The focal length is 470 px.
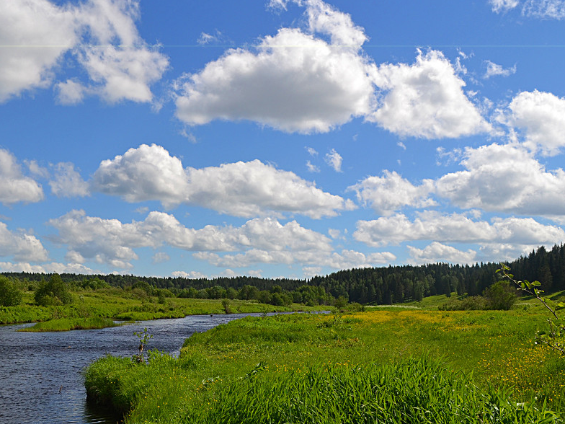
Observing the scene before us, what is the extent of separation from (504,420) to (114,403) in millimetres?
17454

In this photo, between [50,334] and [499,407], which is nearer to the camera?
[499,407]

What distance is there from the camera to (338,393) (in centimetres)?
706

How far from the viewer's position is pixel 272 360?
71.3ft

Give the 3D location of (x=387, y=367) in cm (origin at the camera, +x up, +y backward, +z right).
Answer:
(-246, -750, 162)

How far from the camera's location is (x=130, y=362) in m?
23.4

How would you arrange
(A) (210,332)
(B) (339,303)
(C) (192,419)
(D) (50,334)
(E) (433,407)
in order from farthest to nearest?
(B) (339,303)
(D) (50,334)
(A) (210,332)
(C) (192,419)
(E) (433,407)

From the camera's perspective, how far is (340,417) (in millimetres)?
6237

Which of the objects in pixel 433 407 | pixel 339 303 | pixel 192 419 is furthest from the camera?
pixel 339 303

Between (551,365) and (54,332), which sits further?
(54,332)

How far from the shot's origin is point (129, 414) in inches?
648

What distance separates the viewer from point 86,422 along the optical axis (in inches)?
656

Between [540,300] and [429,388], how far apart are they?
8.05 feet

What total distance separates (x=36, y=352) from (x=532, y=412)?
3926 centimetres

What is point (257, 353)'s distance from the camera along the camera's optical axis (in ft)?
85.9

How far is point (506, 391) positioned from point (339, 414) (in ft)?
7.80

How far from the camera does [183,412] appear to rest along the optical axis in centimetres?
1005

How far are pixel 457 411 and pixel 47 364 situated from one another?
103 feet

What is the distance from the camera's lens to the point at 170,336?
52.4 meters

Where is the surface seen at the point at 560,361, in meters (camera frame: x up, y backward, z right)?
(-5.10, -16.78, 9.26)

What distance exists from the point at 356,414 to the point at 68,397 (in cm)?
1906

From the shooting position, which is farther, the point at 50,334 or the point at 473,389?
the point at 50,334

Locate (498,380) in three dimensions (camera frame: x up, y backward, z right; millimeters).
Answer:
(-4905, -14139, 6158)
